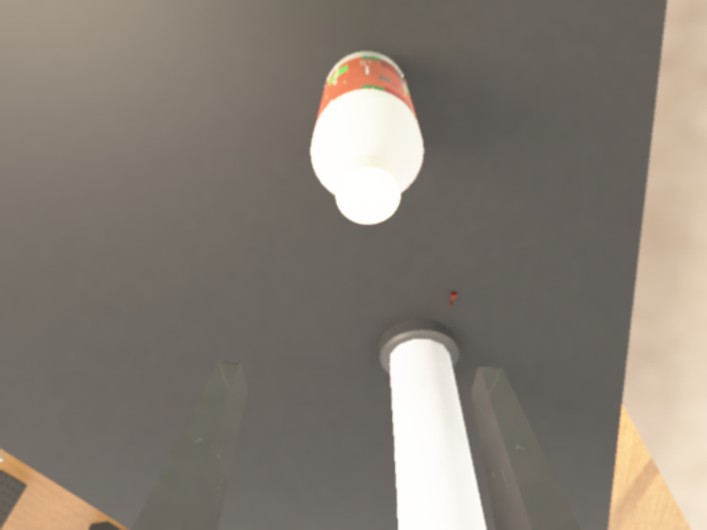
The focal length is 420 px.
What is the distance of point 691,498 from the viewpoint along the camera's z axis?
113.0cm

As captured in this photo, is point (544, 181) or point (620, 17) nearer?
point (620, 17)

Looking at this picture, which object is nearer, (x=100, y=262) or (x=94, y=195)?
(x=94, y=195)

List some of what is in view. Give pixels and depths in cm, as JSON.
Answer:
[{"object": "bottle", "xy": [366, 137], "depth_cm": 21.0}]

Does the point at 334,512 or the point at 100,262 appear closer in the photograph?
the point at 100,262

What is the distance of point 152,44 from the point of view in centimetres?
30.5

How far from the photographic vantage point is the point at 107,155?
14.07 inches

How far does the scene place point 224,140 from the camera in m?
0.348

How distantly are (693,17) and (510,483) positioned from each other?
91.3 cm

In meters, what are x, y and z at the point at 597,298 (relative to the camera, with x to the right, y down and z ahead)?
(0.258, 0.036, 0.449)

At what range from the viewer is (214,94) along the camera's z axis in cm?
32.5

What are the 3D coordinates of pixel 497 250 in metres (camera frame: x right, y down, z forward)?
(0.140, -0.014, 0.412)

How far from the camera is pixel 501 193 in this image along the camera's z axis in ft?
1.227

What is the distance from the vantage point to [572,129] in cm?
33.8

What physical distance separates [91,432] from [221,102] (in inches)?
21.95

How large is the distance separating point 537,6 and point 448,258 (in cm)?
21.7

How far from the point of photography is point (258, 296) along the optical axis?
45.4 centimetres

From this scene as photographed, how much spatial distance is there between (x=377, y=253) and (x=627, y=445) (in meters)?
1.991
